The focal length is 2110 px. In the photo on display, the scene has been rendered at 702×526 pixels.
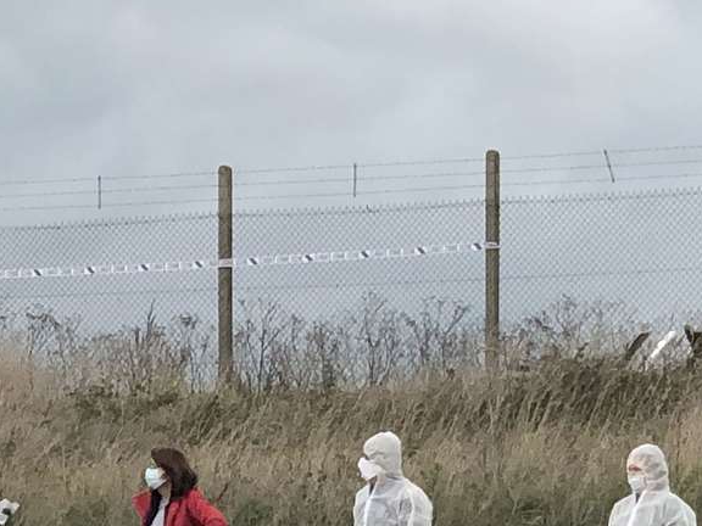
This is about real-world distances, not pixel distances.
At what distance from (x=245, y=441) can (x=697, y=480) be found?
4689 mm

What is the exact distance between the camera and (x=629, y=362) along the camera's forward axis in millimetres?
22230

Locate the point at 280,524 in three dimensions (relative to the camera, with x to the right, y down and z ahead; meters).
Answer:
(-0.60, 2.25, 18.07)

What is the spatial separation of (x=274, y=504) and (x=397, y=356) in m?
4.40

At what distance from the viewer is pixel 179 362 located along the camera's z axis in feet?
76.5

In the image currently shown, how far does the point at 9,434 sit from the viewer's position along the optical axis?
21805 millimetres

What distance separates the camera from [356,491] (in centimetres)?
1885

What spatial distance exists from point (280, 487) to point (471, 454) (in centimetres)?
197

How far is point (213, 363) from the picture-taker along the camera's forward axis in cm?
2315

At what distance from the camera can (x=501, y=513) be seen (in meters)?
18.1

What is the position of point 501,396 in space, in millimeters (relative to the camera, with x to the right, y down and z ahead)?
(1520, 1354, 21449)

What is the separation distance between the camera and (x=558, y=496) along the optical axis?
60.2 ft

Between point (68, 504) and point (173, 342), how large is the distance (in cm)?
449

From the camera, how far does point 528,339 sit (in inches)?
889

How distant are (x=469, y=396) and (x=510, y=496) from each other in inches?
132

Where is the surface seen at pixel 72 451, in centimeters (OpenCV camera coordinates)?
(-284, 192, 2132)

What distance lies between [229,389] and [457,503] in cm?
506

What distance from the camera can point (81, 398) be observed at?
75.2 ft
